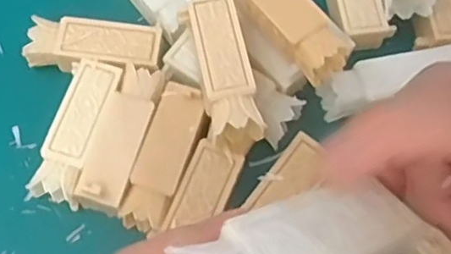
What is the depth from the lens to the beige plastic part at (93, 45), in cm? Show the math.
Opposite edges: (28, 37), (163, 53)
True size across the view ≈ 6.3 cm
Apparent size = √((163 - 28)² + (53 - 37)²) = 136 px
Focal length ≈ 610 px
Depth = focal length · true size / apparent size = 610 · 6.3 / 136 = 28.3 cm
